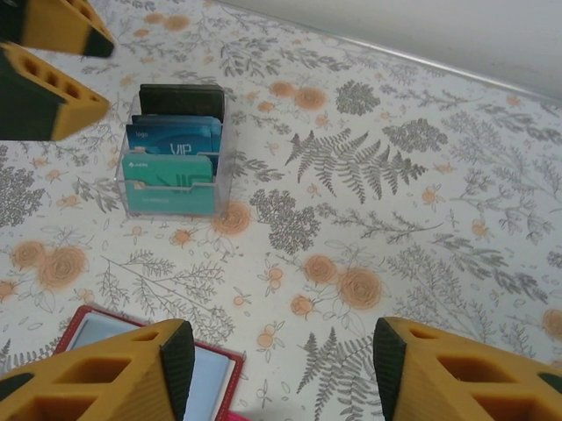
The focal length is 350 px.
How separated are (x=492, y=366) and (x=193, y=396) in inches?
10.49

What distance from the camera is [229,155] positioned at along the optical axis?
37.9 centimetres

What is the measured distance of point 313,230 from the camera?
0.354 metres

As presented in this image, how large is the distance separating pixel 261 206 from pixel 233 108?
0.151 m

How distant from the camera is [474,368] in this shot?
71mm

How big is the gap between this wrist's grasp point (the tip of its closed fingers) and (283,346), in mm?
223

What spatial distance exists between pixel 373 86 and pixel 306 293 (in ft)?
0.958

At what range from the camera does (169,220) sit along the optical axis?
0.363 m

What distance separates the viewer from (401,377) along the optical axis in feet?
0.247

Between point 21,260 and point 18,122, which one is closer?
point 18,122

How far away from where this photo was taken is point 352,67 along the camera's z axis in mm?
475

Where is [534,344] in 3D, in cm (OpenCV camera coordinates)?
(21.7, 11.6, 29.5)

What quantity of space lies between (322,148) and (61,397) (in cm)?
37.3

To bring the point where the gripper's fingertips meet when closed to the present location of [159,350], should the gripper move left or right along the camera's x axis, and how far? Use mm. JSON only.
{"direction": "left", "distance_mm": 27}

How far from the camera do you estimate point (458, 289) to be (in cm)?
32.0

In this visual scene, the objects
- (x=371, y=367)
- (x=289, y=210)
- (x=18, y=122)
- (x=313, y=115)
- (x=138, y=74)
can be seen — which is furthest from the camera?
(x=138, y=74)

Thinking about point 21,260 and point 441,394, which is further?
point 21,260

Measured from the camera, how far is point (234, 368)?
0.286 metres

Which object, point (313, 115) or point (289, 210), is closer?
point (289, 210)

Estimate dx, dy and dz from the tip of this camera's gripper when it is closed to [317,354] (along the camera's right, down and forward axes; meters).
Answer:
(0.030, 0.090, 0.202)

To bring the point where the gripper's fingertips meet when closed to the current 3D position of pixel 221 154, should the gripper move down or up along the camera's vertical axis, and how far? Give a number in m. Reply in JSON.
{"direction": "up", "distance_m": 0.090}

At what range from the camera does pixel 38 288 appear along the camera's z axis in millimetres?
331

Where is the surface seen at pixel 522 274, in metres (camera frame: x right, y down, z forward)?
(0.229, 0.061, 0.325)

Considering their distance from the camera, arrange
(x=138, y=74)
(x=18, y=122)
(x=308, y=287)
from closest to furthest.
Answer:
(x=18, y=122) < (x=308, y=287) < (x=138, y=74)

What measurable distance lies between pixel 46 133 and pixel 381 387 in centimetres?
23.4

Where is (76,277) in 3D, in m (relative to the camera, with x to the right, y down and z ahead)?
(-0.200, 0.066, 0.335)

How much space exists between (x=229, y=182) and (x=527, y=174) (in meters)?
0.330
